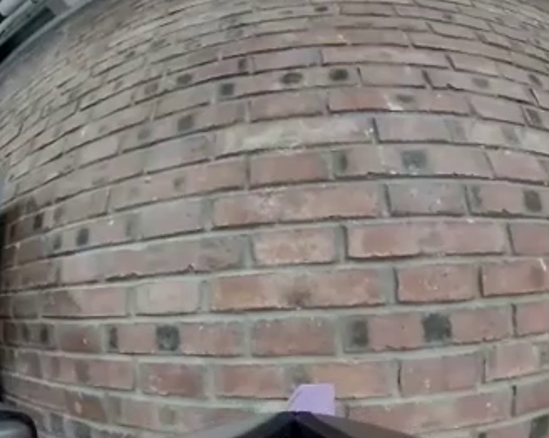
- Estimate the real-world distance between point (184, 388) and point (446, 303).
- 374 mm.
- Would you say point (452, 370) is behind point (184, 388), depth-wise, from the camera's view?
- No.
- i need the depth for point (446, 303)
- 270 mm.
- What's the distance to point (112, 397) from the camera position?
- 298 mm.
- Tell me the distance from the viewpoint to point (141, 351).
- 315 mm.
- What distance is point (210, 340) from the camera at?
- 304 mm.
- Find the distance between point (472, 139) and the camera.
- 348 mm.
